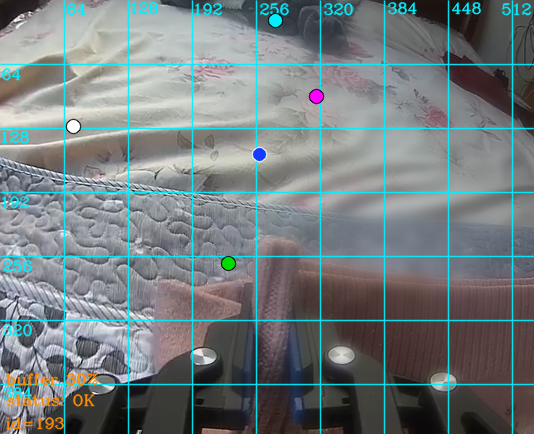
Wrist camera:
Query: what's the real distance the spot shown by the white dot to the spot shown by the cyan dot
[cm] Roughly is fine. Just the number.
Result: 64
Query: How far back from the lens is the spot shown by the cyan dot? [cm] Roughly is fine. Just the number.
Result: 79
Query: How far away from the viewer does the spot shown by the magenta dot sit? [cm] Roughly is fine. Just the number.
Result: 62
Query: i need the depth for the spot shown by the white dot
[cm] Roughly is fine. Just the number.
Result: 38
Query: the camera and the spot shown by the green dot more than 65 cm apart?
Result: No.
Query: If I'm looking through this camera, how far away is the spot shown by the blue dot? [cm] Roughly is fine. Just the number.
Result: 45
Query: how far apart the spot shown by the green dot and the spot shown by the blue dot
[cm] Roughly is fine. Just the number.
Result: 18
